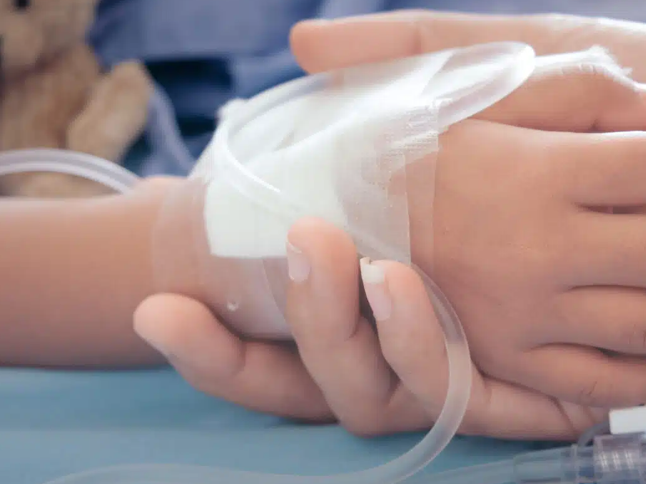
Input: How far away from the viewer does the gauze dressing seen at x=322, y=173 sit (inches)?
Output: about 13.0 in
Input: Check whether the distance from the camera to the teddy bear seen at x=33, y=52 is below 40 in.
Output: yes
Input: Range to point x=405, y=429 (inches)?
Output: about 13.8 in
Input: Let me check the distance from the teddy bear seen at x=33, y=52 to the gauze dressing seen at x=322, y=173. I need it in inches.
Output: about 5.6 in
Input: Based on this photo, what's the distance between point x=405, y=429 and point x=539, y=414 (inches)?
Output: about 1.2 in
Input: Point x=2, y=343 — depth (inches)?
Output: about 14.8 in
Input: Estimate the real-world distance between point x=2, y=343 and point x=285, y=444. I need it in inches.
Output: about 3.1 in
Input: How far from the camera would you say point x=539, y=414 is (inches)?
Output: about 13.4 in
